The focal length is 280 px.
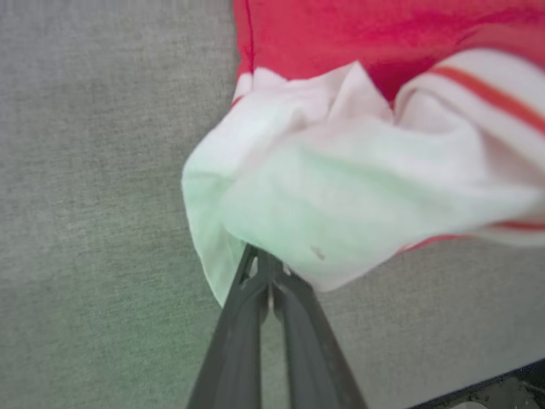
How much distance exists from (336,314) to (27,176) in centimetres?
14.5

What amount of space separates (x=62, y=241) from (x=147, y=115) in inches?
2.46

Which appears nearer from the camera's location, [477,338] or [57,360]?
[57,360]

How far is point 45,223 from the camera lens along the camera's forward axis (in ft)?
0.366

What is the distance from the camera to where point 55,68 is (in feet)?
0.380

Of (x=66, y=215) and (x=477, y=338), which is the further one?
(x=477, y=338)

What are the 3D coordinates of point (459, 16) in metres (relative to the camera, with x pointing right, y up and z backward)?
(0.092, 0.092, -0.131)

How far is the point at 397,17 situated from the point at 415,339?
153 millimetres

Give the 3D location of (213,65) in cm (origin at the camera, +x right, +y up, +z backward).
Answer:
(-2.7, 6.2, -12.2)

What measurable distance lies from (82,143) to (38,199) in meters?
0.029

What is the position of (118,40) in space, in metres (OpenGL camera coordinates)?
(-0.068, 0.073, -0.120)

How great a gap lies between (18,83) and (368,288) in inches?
7.07

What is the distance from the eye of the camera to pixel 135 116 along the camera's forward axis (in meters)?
0.117

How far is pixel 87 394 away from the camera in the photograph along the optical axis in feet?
0.375

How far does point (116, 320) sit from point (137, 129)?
0.264 ft

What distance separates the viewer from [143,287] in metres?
0.116

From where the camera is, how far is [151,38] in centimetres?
12.1

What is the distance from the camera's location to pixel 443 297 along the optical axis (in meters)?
0.135

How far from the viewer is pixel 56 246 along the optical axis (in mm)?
112

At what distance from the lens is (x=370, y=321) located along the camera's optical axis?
13.0cm
